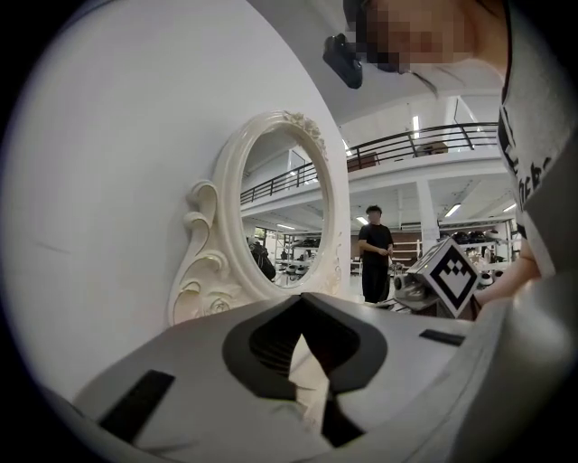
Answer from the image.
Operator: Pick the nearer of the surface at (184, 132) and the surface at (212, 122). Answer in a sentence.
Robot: When the surface at (184, 132) and the surface at (212, 122) are compared by distance to the camera, the closer is the surface at (184, 132).
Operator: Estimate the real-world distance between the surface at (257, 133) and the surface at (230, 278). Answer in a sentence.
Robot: The Euclidean distance from the surface at (257, 133) to the surface at (230, 278) measures 35.0 centimeters.
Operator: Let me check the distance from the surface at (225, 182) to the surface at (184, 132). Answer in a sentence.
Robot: distance from the surface at (225, 182) to the surface at (184, 132) is roughly 13.7 centimeters
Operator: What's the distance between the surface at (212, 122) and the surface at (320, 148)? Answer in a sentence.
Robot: From the surface at (212, 122) to the surface at (320, 148) it is 43.7 centimeters.
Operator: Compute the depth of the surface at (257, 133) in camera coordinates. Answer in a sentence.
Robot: Along the camera's viewing axis, the surface at (257, 133) is 29.4 centimeters out.
